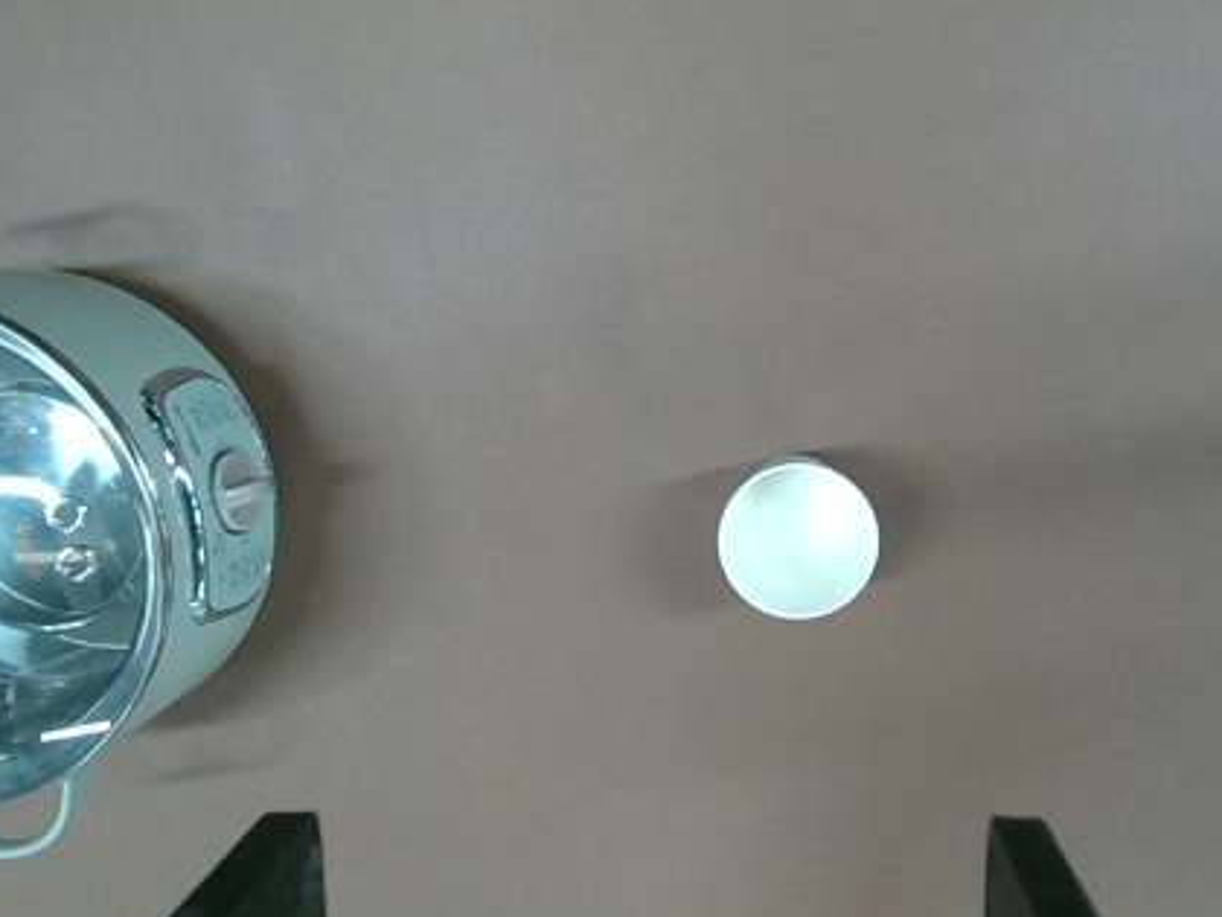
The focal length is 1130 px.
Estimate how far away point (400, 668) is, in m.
0.65
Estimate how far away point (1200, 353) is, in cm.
60.6
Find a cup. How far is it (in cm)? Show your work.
Pixel: (795, 534)
Opposite edges: (742, 485), (853, 596)
Size in the image = sqrt((853 - 742)^2 + (596 - 485)^2) = 157 px
Real size: about 7.8 cm
Distance = focal length * real size / size in the image = 1130 * 7.8 / 157 = 56.1 cm
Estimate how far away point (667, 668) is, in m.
0.64
